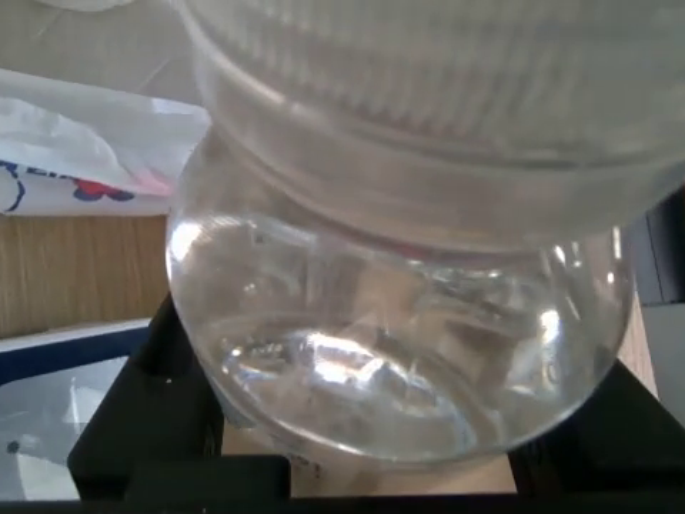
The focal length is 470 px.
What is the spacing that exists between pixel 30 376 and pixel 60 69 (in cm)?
18.0

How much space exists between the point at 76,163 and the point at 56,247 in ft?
0.268

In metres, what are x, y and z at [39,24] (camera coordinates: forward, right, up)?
(0.244, -0.168, 0.129)

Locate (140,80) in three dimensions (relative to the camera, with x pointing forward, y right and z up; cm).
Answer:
(30.4, -13.6, 11.9)

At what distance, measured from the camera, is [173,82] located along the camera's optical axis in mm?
331

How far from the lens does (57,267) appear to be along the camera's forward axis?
0.240m

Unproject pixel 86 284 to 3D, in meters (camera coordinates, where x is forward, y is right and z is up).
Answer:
(0.254, -0.145, -0.016)

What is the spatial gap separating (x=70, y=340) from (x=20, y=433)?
0.037 m

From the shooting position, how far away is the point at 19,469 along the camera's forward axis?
0.523 feet

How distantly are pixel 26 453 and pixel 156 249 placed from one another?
6.35 inches

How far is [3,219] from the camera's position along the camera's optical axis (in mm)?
217

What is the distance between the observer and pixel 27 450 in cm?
16.3

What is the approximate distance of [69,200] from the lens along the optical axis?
0.210m

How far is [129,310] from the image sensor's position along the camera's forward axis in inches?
10.88

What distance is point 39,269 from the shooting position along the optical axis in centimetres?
23.1

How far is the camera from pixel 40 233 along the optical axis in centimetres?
23.4

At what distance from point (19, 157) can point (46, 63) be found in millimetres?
114

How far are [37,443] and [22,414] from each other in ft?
0.042
